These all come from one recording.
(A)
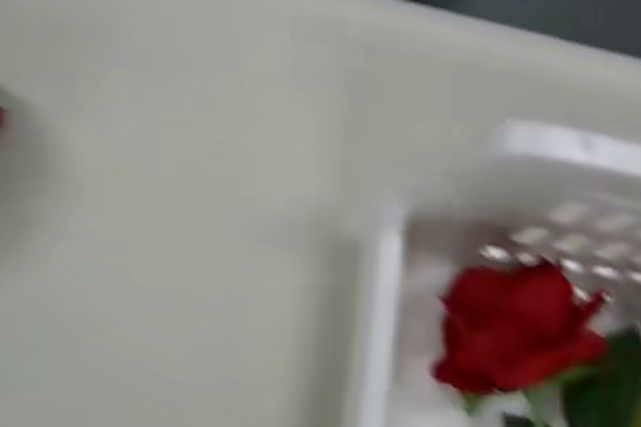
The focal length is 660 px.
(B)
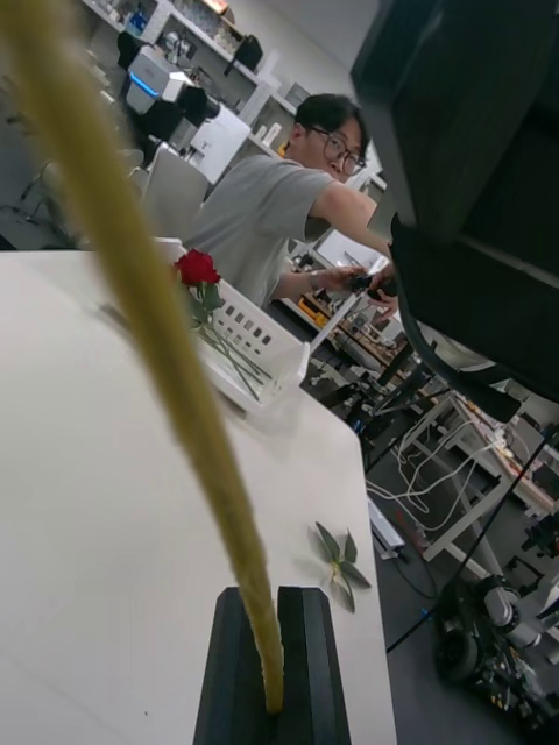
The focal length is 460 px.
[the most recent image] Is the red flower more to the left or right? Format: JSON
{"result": "left"}

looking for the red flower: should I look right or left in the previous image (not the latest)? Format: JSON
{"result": "right"}

